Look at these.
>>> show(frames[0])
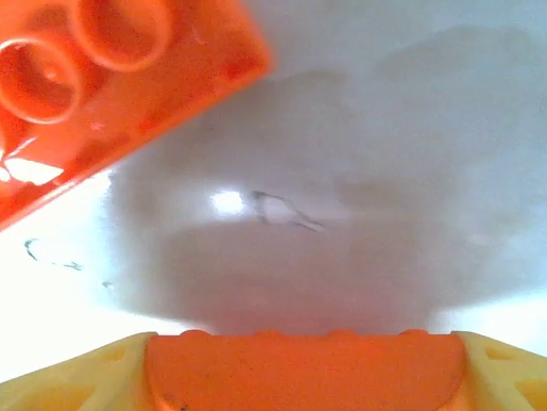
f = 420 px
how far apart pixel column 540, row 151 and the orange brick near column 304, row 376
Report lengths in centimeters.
6.3

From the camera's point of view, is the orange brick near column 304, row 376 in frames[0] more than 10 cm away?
nope

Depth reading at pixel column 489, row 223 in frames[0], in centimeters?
8.9

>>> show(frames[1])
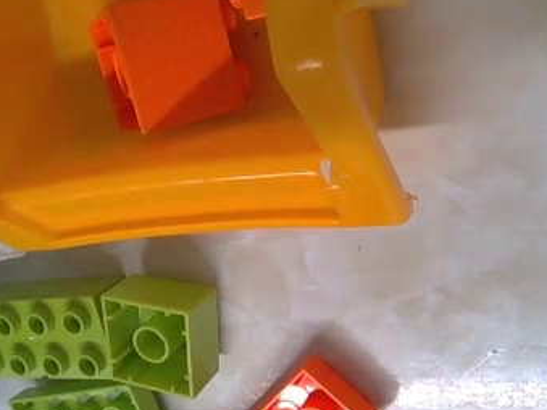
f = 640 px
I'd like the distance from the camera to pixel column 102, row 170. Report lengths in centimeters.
16.3

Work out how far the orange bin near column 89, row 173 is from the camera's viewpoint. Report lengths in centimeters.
16.4

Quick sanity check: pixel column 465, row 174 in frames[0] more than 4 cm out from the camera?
yep

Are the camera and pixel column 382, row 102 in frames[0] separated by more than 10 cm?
nope

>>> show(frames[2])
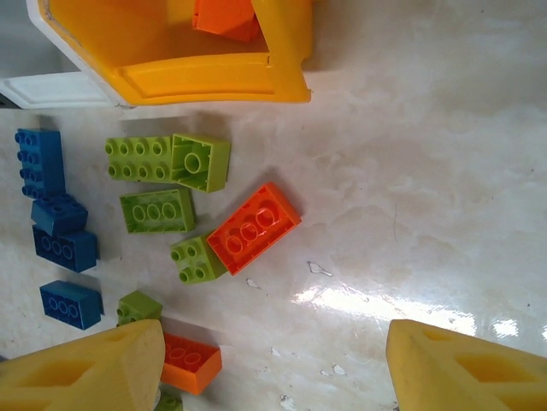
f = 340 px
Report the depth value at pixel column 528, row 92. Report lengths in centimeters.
14.6

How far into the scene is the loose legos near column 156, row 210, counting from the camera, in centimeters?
25.7

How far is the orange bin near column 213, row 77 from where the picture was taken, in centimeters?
17.1

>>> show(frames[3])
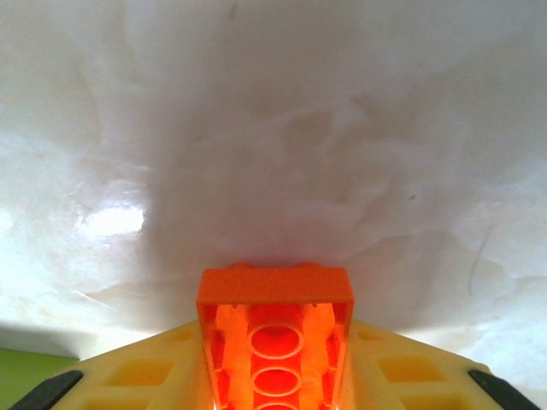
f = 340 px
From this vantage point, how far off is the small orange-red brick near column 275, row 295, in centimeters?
7.0

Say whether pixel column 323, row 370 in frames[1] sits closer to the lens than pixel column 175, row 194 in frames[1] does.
nope

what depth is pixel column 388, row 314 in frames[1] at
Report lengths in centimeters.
18.9

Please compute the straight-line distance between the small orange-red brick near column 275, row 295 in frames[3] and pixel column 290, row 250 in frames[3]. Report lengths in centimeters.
1.2

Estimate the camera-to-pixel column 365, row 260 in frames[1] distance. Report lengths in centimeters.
18.7

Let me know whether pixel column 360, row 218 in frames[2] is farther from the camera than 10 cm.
yep

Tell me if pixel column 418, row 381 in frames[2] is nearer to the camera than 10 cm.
yep

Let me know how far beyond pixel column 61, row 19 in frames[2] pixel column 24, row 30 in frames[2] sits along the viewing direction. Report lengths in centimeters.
8.9

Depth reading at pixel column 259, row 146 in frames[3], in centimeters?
6.5

